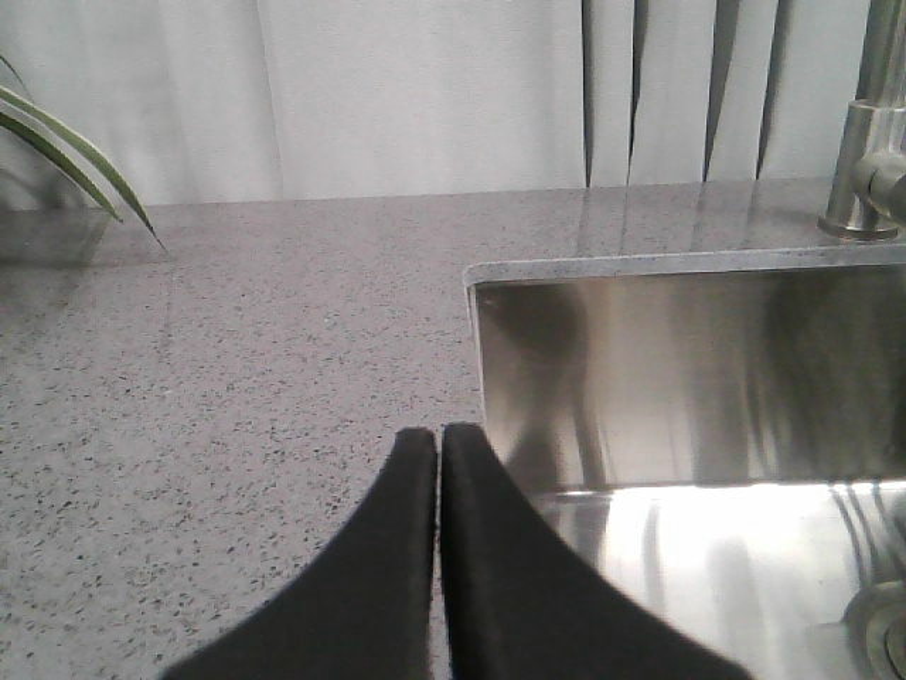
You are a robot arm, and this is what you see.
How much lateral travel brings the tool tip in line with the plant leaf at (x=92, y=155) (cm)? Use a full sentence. To line the gripper up with the plant leaf at (x=92, y=155), it needs to move 21.4 cm left.
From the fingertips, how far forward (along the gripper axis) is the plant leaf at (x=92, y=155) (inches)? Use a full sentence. The approach depth from the fingertips to the plant leaf at (x=92, y=155) is about 13.8 in.
